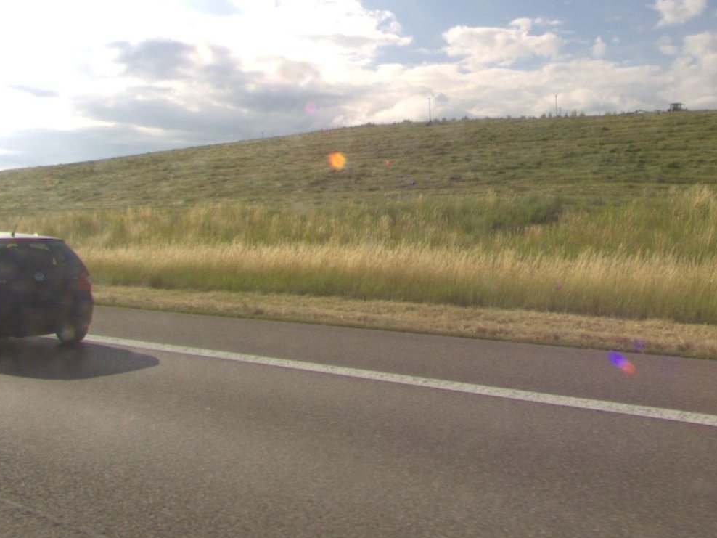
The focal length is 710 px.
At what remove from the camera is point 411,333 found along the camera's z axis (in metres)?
10.6

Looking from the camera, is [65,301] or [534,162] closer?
[65,301]

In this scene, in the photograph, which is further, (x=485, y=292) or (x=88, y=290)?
(x=485, y=292)

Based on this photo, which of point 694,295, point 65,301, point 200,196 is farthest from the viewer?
point 200,196

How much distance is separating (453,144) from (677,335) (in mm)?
59293

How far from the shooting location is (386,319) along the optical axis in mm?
11607

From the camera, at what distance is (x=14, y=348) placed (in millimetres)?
9743

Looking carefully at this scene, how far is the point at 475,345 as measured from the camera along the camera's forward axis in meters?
9.36

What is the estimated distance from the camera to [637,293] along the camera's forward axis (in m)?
12.0

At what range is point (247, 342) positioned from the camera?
394 inches

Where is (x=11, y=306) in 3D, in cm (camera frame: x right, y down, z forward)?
(-386, 38, 879)

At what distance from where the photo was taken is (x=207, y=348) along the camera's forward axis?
9463mm

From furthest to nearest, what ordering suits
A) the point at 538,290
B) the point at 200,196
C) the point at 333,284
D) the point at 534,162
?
1. the point at 200,196
2. the point at 534,162
3. the point at 333,284
4. the point at 538,290

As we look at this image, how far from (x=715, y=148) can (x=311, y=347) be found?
42.7m

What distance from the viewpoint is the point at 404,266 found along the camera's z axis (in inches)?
622

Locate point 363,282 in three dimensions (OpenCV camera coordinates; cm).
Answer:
(16, 29, 1560)

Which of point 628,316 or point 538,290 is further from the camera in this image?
point 538,290

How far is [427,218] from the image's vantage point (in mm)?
31765

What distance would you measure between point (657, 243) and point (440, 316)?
1030 cm

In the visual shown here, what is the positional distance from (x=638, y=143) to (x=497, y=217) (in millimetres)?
25768

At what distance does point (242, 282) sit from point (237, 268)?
48.9 inches

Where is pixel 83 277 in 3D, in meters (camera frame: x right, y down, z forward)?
(-3.34, 0.08, 9.43)

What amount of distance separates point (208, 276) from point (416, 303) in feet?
22.7
